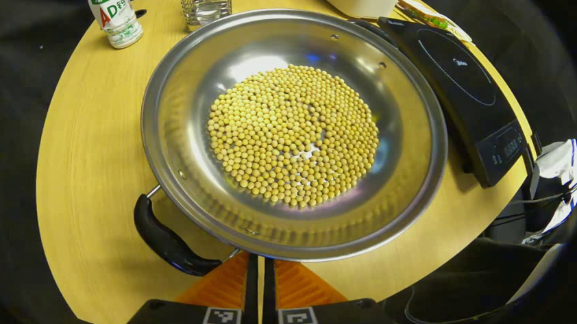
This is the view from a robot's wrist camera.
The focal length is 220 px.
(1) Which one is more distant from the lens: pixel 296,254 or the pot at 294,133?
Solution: the pot at 294,133
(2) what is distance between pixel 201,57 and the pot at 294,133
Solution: 12.1 centimetres
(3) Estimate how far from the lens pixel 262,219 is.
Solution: 16.5 centimetres
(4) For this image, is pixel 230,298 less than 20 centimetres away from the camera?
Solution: yep
